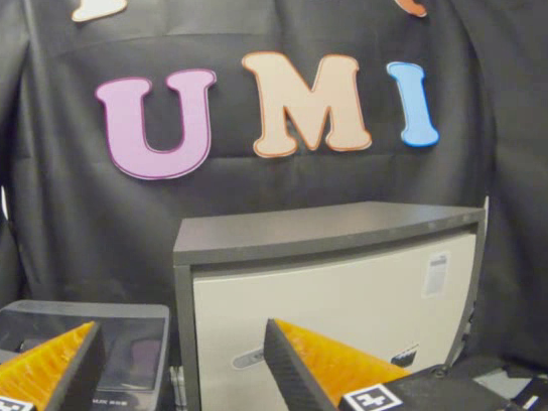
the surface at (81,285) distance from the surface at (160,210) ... 0.329 m
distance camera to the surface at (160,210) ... 0.776 m
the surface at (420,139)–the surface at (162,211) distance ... 0.758 m
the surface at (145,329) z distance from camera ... 0.508 m
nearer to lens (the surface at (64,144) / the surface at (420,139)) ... the surface at (64,144)
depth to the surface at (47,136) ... 0.670 m
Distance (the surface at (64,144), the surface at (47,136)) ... 0.054 m
